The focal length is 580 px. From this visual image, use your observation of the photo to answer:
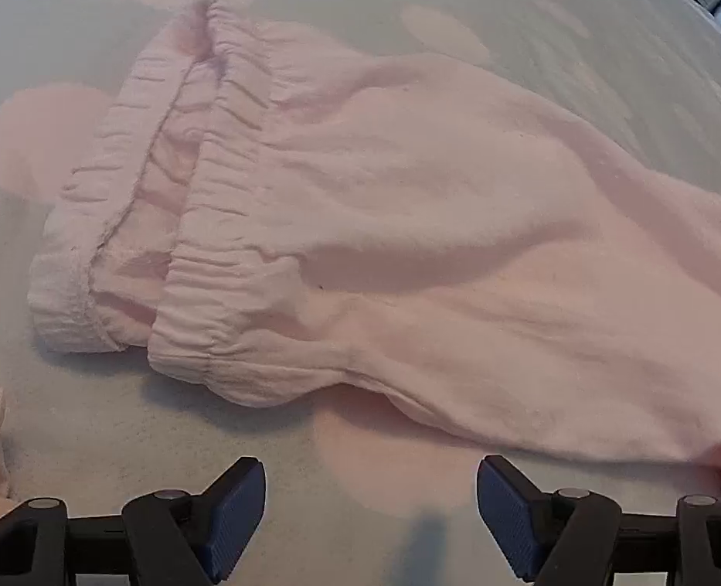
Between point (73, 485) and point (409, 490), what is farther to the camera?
point (409, 490)

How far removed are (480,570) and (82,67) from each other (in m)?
0.254

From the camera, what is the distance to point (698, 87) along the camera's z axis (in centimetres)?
64.9

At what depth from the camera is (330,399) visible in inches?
7.05

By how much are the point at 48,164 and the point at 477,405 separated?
17.5 centimetres

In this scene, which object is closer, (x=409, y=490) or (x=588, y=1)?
(x=409, y=490)

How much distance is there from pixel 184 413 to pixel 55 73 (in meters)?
0.162

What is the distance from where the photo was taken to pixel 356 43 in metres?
0.313

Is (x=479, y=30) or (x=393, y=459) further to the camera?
(x=479, y=30)

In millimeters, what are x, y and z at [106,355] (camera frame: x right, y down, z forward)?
(-76, 18, 161)

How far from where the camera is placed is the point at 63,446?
142mm

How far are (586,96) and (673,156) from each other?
0.340 ft

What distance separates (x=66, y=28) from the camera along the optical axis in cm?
23.0

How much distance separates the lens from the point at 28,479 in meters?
0.132

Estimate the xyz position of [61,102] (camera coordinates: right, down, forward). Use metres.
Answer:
(-0.122, -0.080, 0.206)

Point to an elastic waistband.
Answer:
[156,202]

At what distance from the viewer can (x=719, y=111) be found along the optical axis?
2.079 ft

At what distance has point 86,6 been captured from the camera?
24.5 cm
